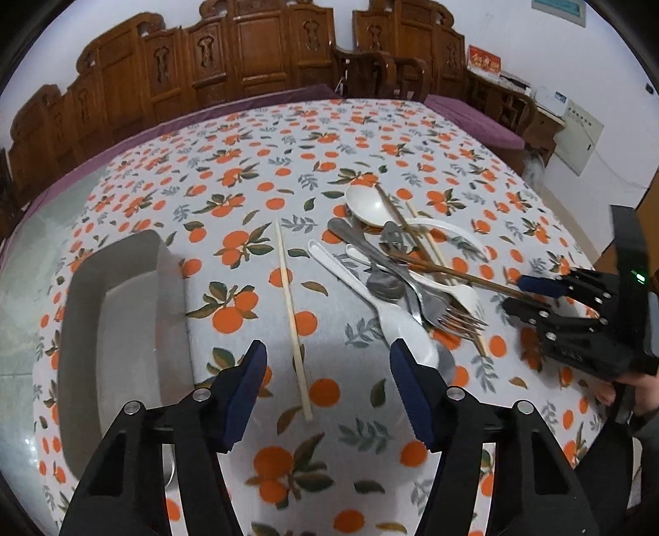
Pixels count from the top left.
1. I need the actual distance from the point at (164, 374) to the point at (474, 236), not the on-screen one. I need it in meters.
Close to 0.324 meters.
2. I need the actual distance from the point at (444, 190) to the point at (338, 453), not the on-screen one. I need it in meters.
Close to 0.327 meters.
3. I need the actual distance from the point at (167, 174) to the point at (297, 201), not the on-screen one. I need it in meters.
Close to 0.250 meters.
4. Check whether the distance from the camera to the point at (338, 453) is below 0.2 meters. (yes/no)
yes
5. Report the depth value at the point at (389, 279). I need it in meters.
0.209 meters.
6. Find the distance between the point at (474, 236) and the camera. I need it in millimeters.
Roughly 259 millimeters from the viewpoint.
